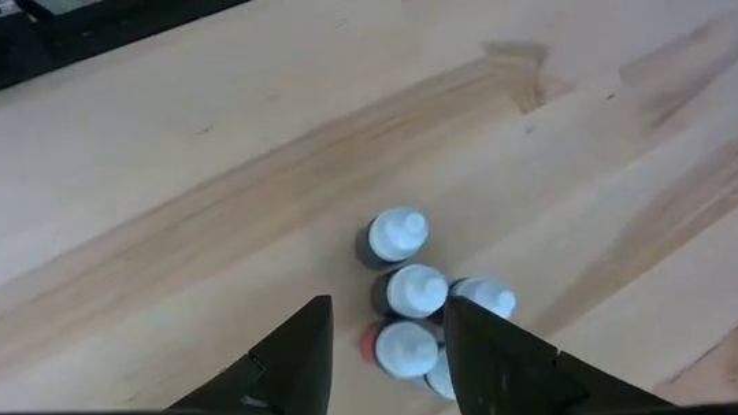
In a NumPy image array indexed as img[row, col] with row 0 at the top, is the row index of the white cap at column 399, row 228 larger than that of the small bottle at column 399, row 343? No.
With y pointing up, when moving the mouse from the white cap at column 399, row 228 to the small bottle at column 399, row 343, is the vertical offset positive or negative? Negative.
